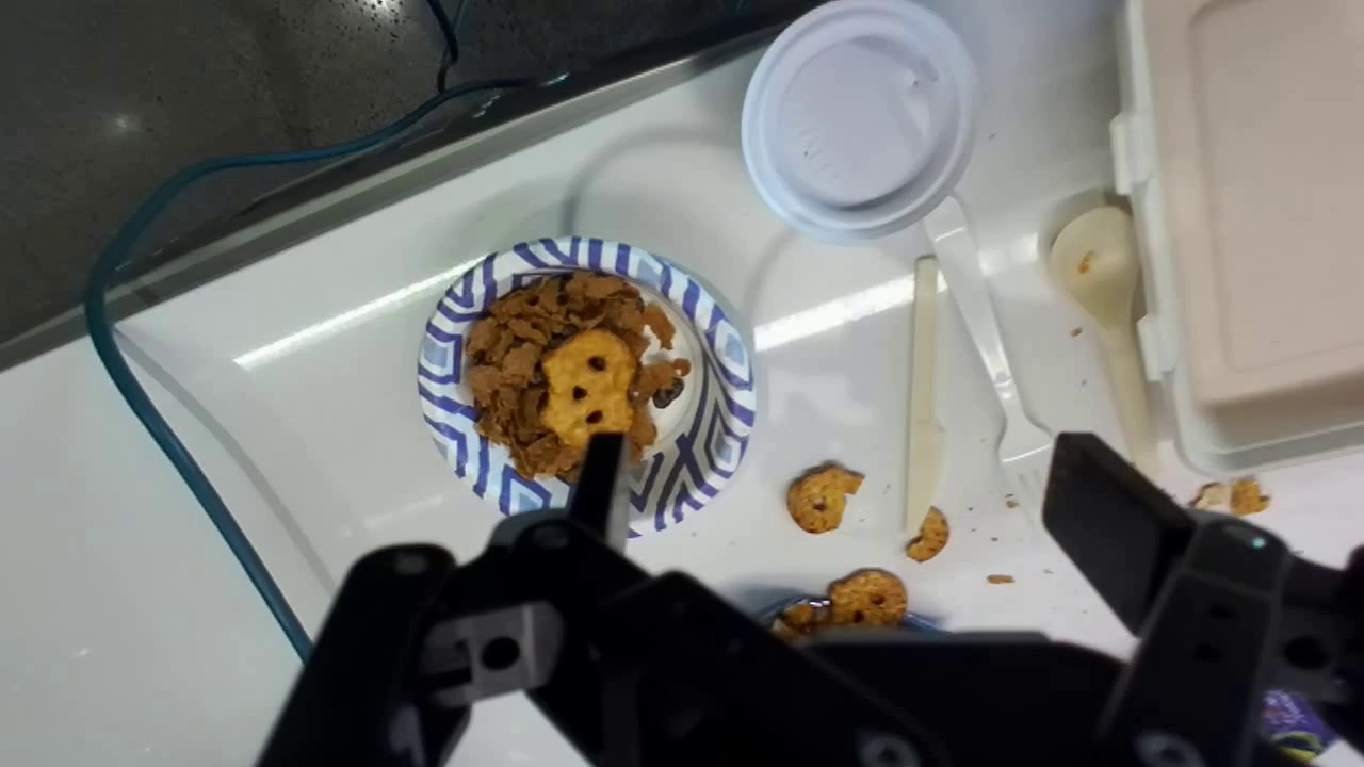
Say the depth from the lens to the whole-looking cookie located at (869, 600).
about 424mm
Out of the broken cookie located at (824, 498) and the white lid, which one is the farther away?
the broken cookie
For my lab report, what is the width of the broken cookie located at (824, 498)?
about 31mm
